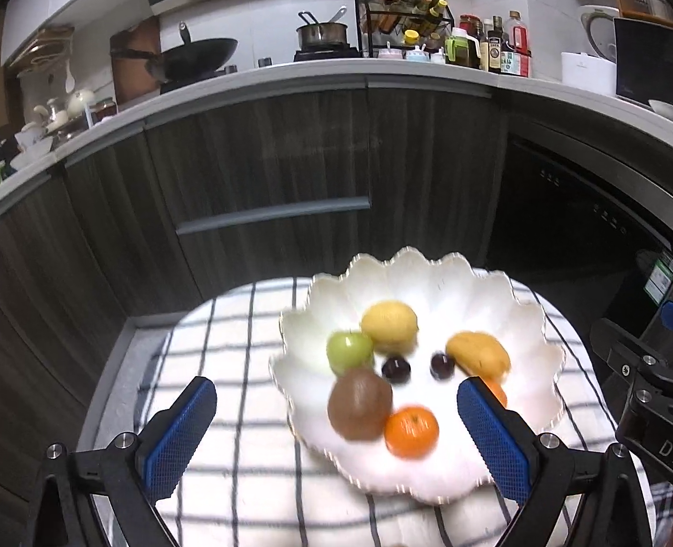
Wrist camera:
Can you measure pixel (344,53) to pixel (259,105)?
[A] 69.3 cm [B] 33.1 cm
[B]

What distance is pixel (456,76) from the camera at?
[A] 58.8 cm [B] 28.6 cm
[A]

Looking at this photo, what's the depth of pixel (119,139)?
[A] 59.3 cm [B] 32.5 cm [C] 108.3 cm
[A]

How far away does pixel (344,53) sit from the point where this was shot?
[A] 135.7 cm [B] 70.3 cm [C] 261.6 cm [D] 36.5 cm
[B]

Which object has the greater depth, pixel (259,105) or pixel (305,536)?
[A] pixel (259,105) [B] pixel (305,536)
[A]

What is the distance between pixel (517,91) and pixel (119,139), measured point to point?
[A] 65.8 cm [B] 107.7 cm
[B]

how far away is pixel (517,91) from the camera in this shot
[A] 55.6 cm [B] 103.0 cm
[A]

